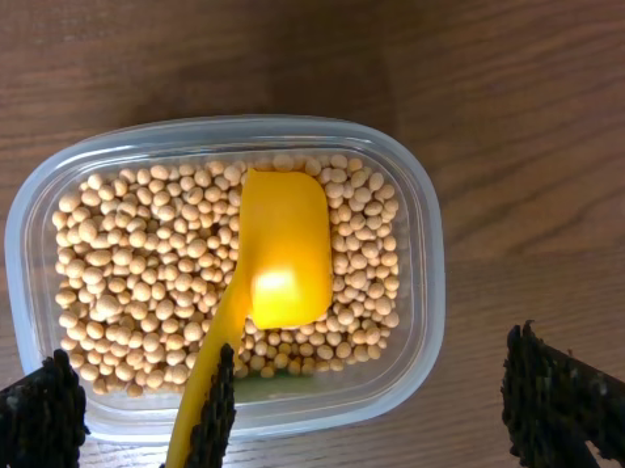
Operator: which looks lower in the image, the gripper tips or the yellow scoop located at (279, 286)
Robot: In the image, the gripper tips appear lower than the yellow scoop located at (279, 286).
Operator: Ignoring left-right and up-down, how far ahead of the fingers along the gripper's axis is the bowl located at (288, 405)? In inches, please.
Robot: In the gripper's forward direction, the gap from the tips to the bowl located at (288, 405) measures 2.0 inches.
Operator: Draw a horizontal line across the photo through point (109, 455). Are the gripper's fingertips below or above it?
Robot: In the photo, the gripper's fingertips are above point (109, 455).
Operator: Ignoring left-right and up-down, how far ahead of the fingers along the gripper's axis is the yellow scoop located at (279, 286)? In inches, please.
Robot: In the gripper's forward direction, the gap from the tips to the yellow scoop located at (279, 286) measures 2.3 inches.
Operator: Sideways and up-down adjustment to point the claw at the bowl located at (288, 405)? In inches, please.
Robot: To line the gripper up with the bowl located at (288, 405), it should move 0.1 inches right and 2.3 inches down.
